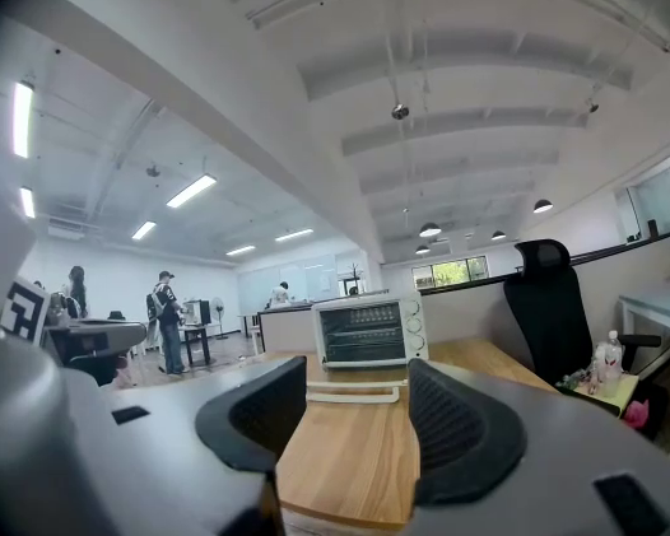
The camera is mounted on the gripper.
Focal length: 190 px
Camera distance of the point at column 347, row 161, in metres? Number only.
3.474

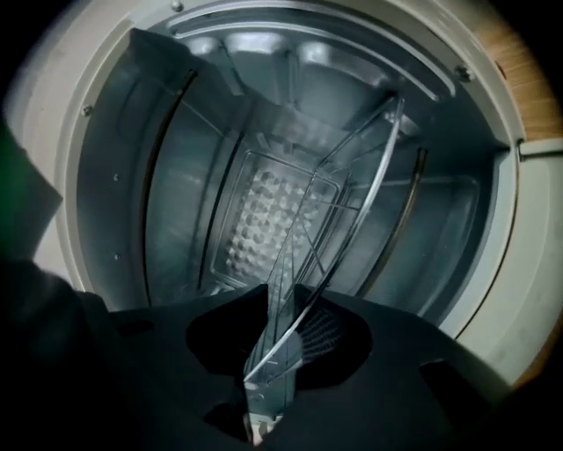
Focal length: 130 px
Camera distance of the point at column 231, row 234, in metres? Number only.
0.255

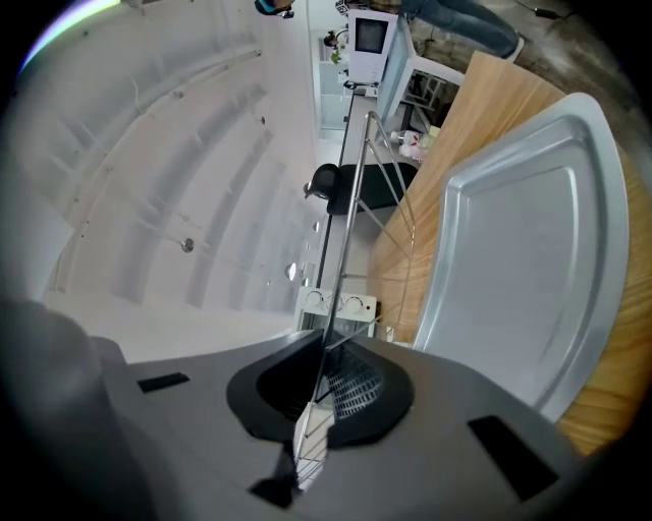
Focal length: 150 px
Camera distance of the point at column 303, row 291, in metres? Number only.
0.471

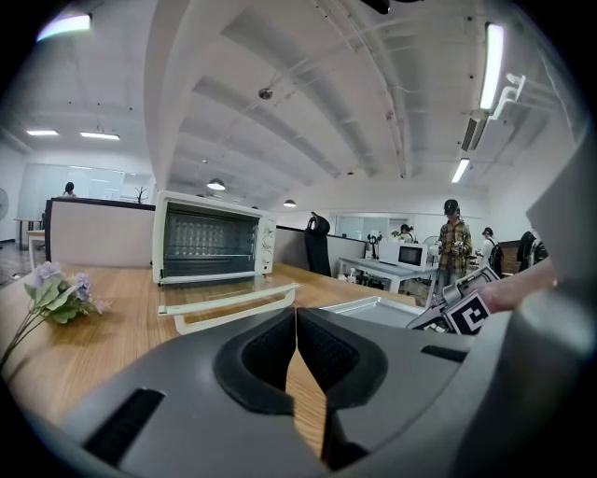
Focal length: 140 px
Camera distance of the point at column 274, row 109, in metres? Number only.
2.395

